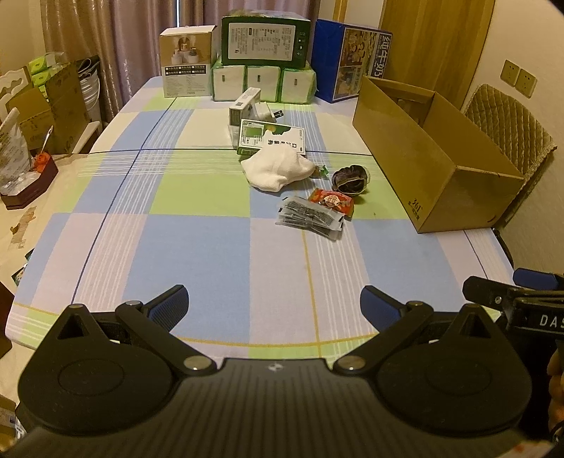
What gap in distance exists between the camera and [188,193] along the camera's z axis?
0.383 meters

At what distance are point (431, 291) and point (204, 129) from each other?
19.88 inches

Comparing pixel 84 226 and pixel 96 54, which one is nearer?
pixel 84 226

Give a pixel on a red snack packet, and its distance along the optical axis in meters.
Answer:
(331, 202), 0.374 meters

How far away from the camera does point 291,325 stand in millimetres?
265

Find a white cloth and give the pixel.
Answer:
(277, 169)

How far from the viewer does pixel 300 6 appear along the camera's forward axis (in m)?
1.143

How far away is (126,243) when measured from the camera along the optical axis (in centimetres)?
31.2

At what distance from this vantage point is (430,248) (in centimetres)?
34.9

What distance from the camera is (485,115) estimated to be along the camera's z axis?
2.274ft

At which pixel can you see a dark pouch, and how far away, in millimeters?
(351,180), 377 millimeters

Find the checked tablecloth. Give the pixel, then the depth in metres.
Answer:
(197, 240), 0.328 metres

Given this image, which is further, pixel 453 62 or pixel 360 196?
pixel 453 62

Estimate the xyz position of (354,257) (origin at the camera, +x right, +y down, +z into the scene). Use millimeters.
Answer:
(104, 43, 331)

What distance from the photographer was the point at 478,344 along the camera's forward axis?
0.177ft

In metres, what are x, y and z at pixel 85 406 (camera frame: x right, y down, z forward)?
(-0.042, 0.040, 0.035)

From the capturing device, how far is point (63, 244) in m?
0.294

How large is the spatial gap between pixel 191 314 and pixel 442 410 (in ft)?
0.866

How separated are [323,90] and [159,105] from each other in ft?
1.424

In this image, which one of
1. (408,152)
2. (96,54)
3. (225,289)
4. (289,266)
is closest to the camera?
(225,289)

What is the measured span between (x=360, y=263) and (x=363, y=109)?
0.361 m
